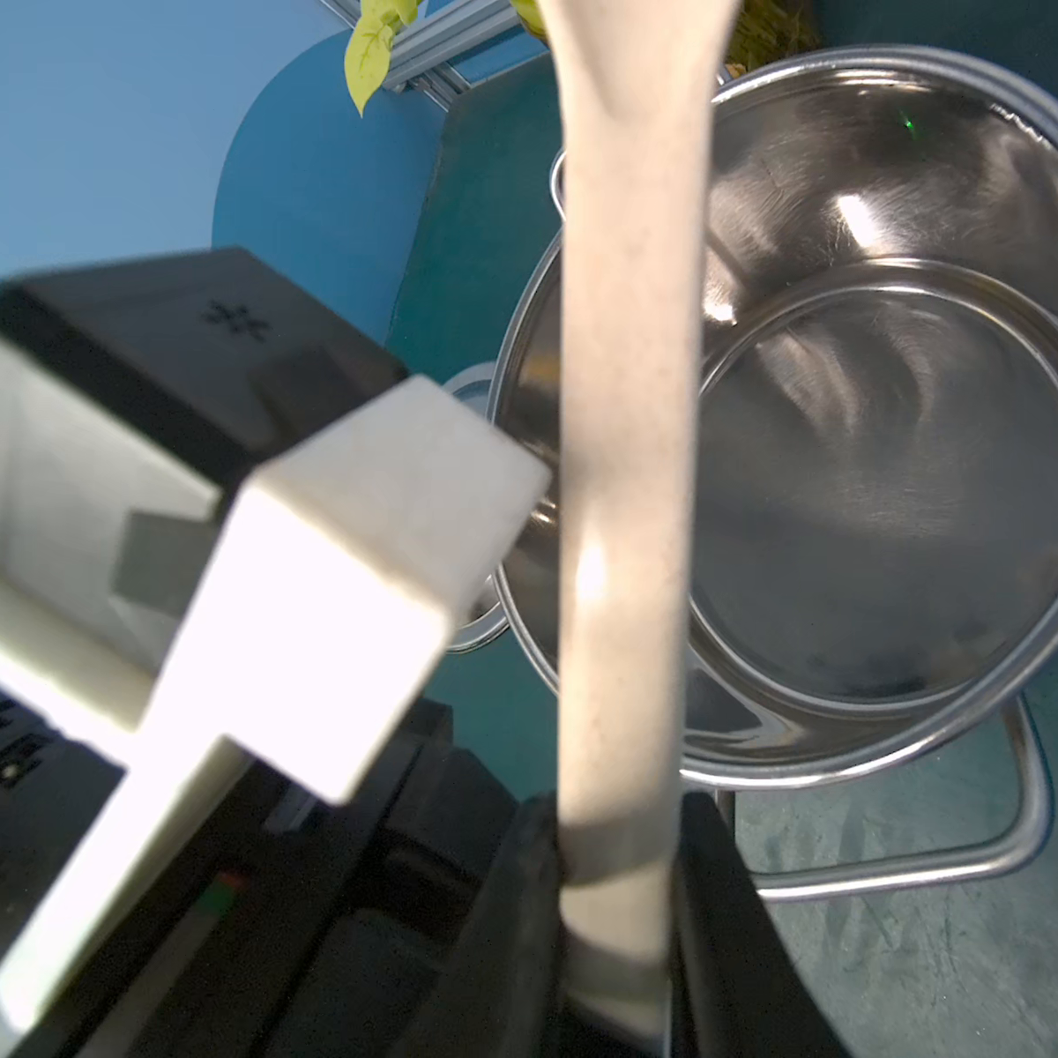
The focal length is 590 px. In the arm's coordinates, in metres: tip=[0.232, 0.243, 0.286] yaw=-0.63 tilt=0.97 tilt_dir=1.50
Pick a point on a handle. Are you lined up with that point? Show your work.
Handle: at (1009, 850)
Spot straight below the gripper: (826, 783)
Offset right in the image ≈ 0.045 m
Offset up in the image ≈ -0.011 m
Image right, in the arm's axes = (cos(yaw), sin(yaw)) = (cos(-0.63), sin(-0.63)) = (0.808, -0.589)
Image up, in the arm's axes = (-sin(yaw), cos(yaw)) = (0.589, 0.808)
Move = offset right × image right + offset up × image up = 0.045 × (0.808, -0.589) + (-0.011) × (0.589, 0.808) = (0.030, -0.035) m
New position = tip + move = (0.232, 0.243) + (0.030, -0.035) = (0.262, 0.208) m
Length of the move = √(0.030² + (-0.035)²) = 0.046 m
Lined up (within 0.02 m)? 0.046 ≥ 0.02, so no
